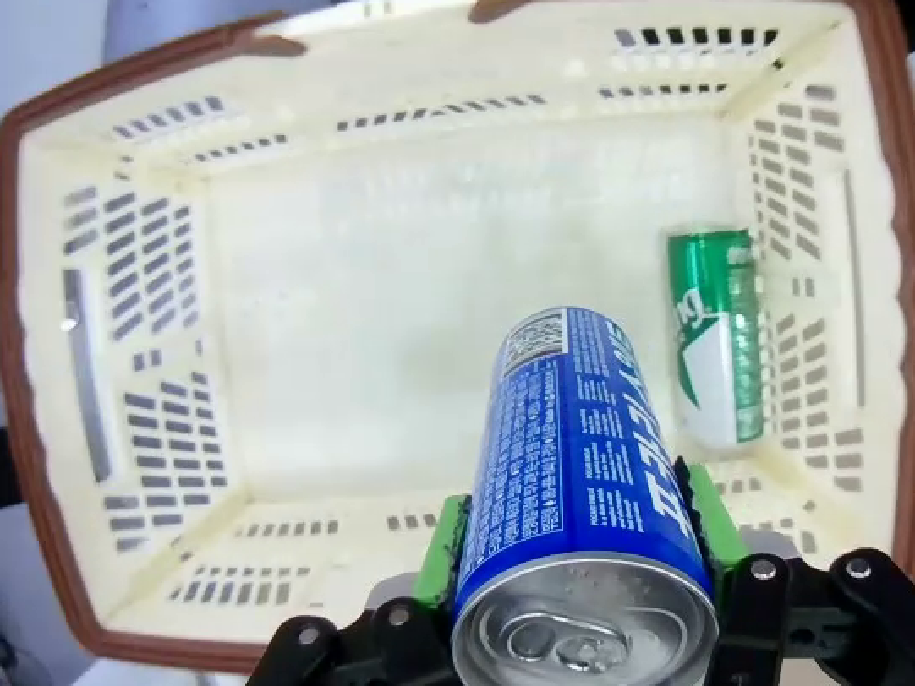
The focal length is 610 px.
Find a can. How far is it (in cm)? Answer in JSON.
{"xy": [711, 266], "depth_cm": 34.2}
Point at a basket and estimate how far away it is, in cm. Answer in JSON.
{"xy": [281, 228], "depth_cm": 38.4}
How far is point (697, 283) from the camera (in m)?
0.346
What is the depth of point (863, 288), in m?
0.232
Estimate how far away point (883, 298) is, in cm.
21.3
